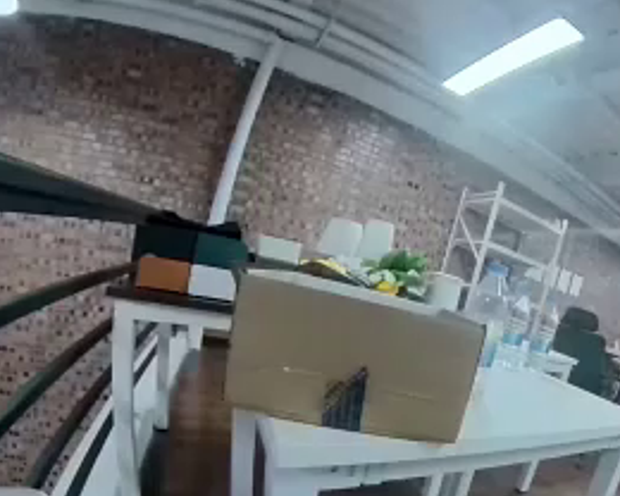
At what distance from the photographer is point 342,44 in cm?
297.7

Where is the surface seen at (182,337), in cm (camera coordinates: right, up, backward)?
(-98.5, -62.1, -284.5)

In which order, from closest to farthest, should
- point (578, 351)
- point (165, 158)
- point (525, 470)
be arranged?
point (525, 470), point (578, 351), point (165, 158)

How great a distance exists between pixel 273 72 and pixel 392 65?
947 millimetres

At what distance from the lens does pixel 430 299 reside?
3.828 feet

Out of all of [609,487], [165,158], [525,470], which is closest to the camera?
[609,487]

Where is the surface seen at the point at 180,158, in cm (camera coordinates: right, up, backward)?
(-99.0, 68.7, -300.9)

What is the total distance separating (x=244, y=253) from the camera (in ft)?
3.540

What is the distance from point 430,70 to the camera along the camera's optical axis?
123.04 inches

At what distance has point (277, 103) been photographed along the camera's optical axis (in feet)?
10.420

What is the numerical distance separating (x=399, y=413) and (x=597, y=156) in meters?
4.094

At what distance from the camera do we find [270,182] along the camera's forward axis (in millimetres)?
3161

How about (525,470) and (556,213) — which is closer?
(525,470)

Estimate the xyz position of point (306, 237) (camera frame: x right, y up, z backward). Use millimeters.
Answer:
(-31, 90, -3222)

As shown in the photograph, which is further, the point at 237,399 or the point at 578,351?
the point at 578,351

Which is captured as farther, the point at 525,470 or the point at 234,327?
the point at 525,470

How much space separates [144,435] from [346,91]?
2.902 m

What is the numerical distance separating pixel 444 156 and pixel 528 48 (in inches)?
64.91

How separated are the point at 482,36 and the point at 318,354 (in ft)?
9.765

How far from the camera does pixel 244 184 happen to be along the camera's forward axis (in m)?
3.114

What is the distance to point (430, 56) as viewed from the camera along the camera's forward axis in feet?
9.736

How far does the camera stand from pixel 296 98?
3.213m

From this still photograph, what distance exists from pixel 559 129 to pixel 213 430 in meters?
3.749
